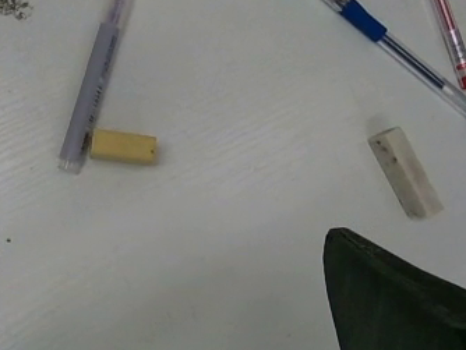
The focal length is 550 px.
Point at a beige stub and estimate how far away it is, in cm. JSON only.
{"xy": [391, 145], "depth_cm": 30.5}
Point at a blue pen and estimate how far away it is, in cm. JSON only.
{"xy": [341, 2], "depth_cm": 32.0}
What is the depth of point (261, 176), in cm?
30.6
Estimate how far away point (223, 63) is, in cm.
30.8
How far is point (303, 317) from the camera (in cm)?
30.3
